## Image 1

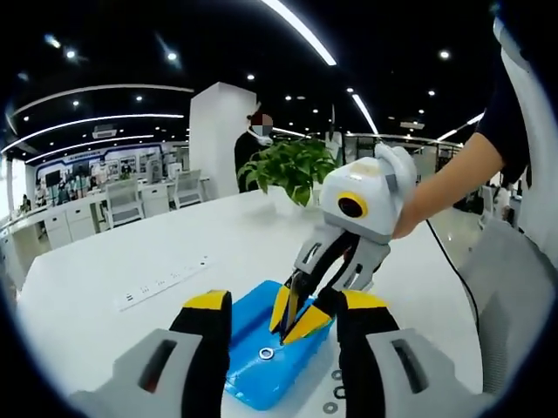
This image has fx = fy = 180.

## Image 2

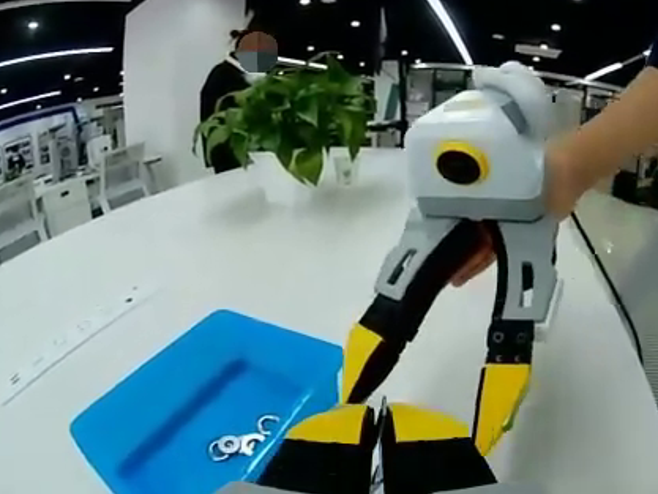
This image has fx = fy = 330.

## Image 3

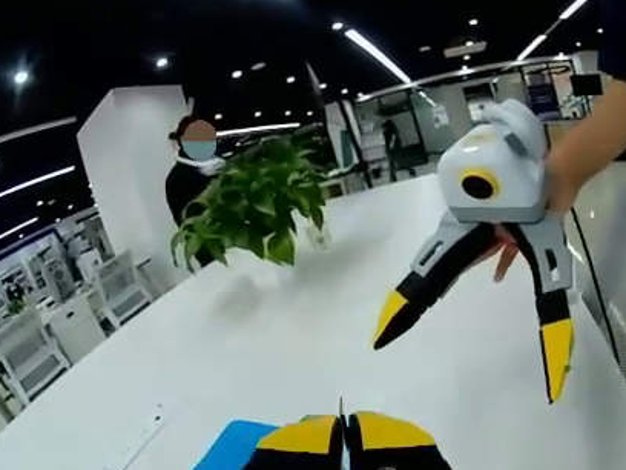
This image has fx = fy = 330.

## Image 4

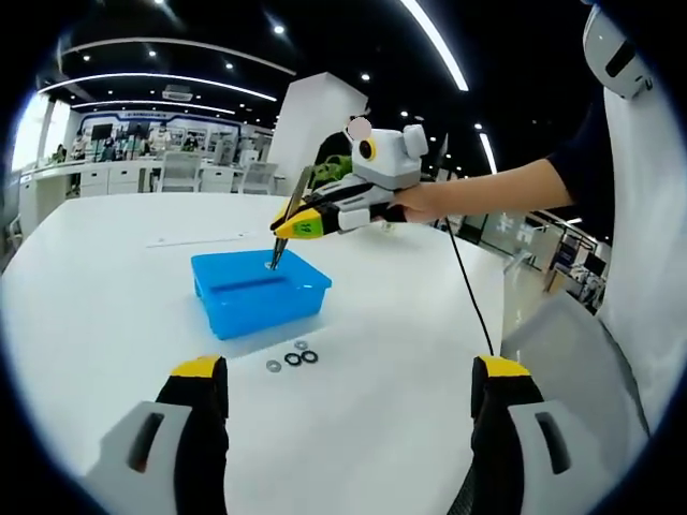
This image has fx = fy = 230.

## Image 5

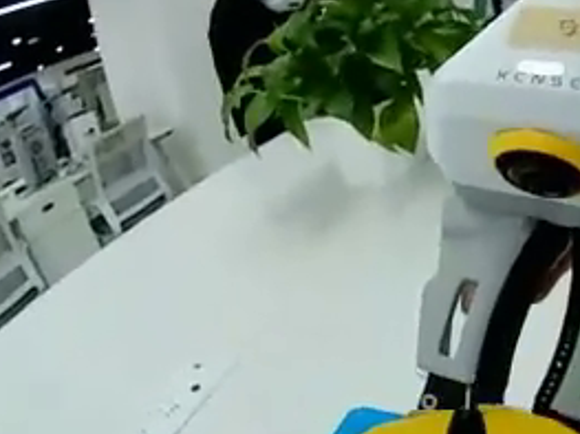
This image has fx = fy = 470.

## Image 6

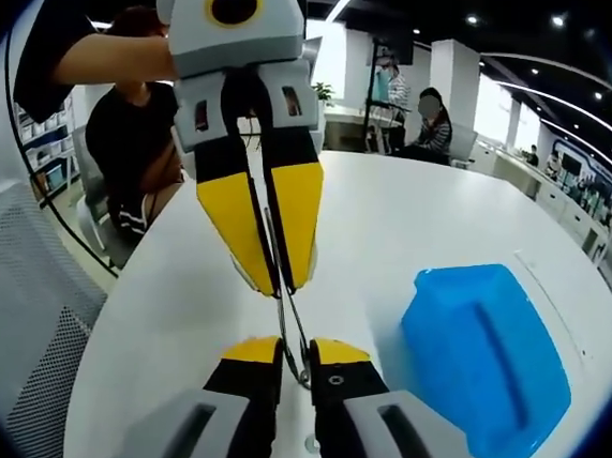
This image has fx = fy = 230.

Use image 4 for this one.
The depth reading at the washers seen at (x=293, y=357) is 0.7 ft.
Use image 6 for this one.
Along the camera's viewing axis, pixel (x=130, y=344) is 0.4 ft out.
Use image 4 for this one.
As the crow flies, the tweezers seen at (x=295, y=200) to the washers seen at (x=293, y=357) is 0.6 ft.
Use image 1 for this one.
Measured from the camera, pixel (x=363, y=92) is 11.1 ft away.
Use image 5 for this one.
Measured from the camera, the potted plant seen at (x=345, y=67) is 2.0 ft away.
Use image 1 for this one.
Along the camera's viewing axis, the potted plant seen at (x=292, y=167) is 2.1 ft out.
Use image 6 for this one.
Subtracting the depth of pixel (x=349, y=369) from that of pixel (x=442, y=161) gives 5.1 ft.
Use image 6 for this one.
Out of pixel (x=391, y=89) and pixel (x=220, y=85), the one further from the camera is pixel (x=391, y=89).
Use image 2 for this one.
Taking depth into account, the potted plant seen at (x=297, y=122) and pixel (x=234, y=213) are 0.8 ft apart.
